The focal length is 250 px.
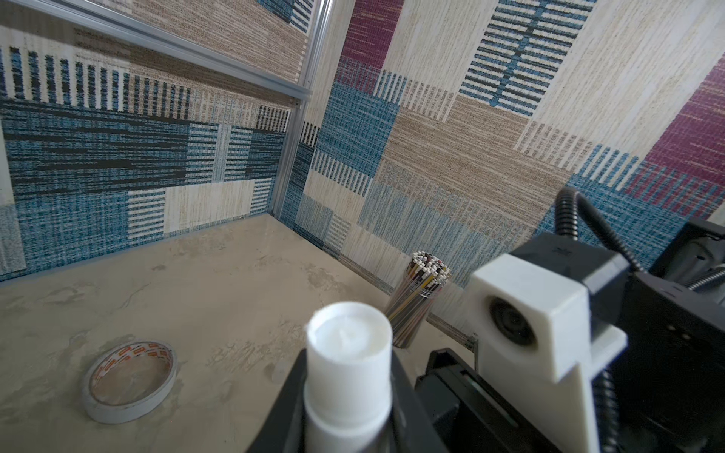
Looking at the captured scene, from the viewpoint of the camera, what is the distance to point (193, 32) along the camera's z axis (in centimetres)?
47.2

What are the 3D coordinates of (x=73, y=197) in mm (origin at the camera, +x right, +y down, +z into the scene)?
(-471, -34, 435)

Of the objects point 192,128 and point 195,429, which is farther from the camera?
point 192,128

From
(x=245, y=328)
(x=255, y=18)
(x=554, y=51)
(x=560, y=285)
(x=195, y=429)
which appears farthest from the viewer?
(x=255, y=18)

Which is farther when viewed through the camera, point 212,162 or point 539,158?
point 212,162

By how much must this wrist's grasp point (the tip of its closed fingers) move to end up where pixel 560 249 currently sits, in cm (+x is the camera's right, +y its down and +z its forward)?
(8.2, -4.0, 0.2)

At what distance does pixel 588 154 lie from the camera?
0.504m

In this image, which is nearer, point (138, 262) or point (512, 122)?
point (138, 262)

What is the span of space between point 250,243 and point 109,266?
0.906 ft

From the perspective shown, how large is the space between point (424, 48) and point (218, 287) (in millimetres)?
680

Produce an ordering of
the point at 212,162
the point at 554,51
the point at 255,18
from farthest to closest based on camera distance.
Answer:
the point at 212,162
the point at 255,18
the point at 554,51

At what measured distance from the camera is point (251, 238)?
0.701 metres

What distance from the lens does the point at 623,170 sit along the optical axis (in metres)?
0.486

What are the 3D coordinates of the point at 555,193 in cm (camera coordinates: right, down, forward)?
(44.3, -5.1, 54.0)

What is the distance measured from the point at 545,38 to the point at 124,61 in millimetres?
765

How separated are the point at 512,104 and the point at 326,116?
47.2 centimetres

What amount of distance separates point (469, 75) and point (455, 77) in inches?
1.11

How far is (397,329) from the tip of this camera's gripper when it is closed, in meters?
0.491

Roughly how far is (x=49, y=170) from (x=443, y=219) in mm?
764

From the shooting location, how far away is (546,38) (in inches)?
19.59

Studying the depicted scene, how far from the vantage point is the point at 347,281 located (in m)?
0.684

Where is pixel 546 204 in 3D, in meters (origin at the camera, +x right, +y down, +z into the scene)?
(0.432, -0.028, 0.551)

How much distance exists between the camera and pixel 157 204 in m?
0.563

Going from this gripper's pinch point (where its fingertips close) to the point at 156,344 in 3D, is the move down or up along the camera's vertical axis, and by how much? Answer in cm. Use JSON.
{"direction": "down", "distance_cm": 11.6}

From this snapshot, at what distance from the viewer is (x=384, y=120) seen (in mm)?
679

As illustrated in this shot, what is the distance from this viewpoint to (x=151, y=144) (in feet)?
1.653

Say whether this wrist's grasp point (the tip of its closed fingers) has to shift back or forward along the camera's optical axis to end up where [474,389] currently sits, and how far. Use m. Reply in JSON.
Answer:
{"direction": "forward", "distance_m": 0.042}
